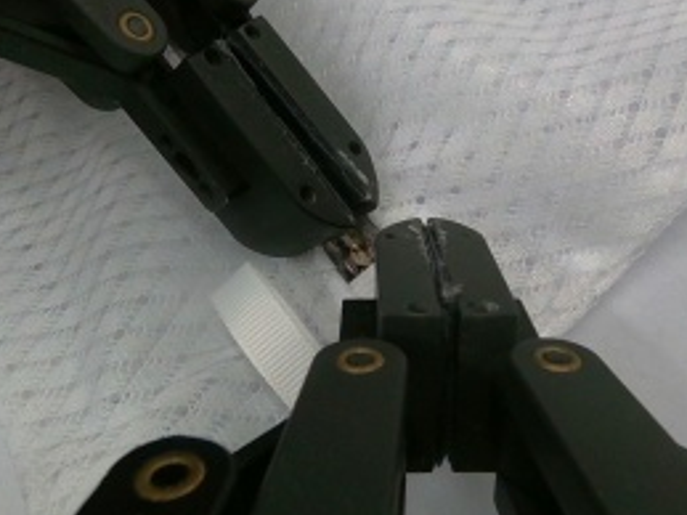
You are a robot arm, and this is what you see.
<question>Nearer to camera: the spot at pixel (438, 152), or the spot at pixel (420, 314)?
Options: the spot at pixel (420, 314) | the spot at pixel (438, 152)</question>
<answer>the spot at pixel (420, 314)</answer>
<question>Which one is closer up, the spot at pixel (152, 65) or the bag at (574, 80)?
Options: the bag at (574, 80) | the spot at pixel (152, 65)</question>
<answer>the spot at pixel (152, 65)</answer>
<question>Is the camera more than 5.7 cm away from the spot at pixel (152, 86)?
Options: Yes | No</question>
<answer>Yes</answer>
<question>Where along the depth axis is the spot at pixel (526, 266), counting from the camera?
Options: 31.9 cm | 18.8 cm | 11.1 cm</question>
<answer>11.1 cm</answer>
